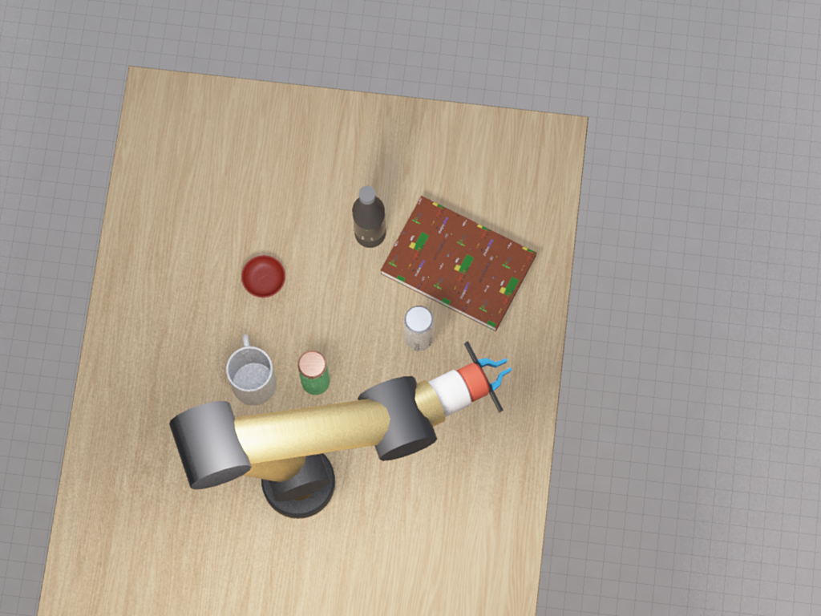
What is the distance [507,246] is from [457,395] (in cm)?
53.8

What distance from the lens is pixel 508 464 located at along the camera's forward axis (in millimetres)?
3967

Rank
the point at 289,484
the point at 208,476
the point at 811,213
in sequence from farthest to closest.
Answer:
the point at 811,213 → the point at 289,484 → the point at 208,476

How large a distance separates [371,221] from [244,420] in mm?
620

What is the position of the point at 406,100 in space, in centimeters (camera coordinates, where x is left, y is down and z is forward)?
(0.7, -40.0, 416.2)

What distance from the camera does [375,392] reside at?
357.2 cm

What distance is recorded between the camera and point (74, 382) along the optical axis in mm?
4735

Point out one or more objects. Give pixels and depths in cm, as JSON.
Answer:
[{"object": "bottle", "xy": [369, 218], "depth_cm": 393.2}, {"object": "bowl", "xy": [263, 276], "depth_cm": 406.4}]

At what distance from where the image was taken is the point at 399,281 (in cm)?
405.3

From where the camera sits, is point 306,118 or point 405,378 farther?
point 306,118

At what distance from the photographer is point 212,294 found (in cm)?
405.9

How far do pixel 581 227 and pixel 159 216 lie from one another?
112.4cm

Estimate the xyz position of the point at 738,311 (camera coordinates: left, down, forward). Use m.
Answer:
(-0.725, 0.008, 4.769)

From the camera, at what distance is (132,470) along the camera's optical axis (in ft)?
13.020

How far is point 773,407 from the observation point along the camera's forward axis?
15.452 feet

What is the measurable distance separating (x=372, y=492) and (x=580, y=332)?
3.151 feet

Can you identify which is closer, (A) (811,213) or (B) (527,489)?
(B) (527,489)

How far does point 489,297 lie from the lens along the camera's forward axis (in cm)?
403.1
